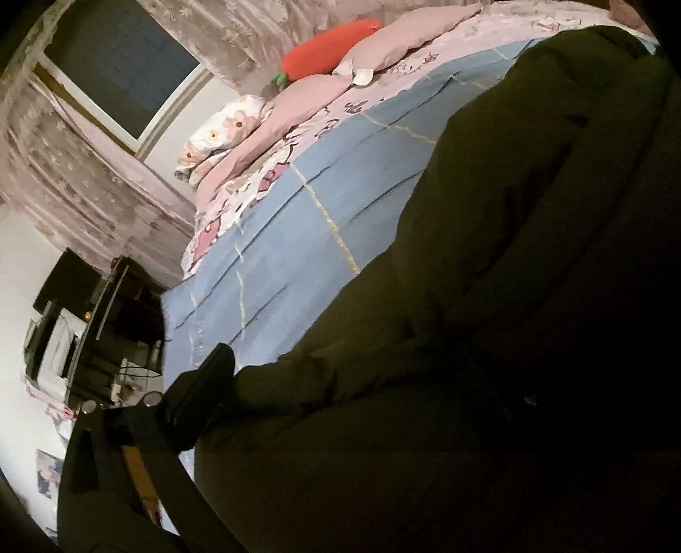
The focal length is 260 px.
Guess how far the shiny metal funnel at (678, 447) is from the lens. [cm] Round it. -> I can't tell, because I don't see any shiny metal funnel.
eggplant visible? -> nope
Hey, which is nearer the camera, the surface at (390, 234) or the blue checked bedspread at (276, 264)? -> Should be the surface at (390, 234).
Quick one: depth of the surface at (309, 195) in cm? Round it. -> Its depth is about 35 cm.
Is an orange carrot cushion visible? -> yep
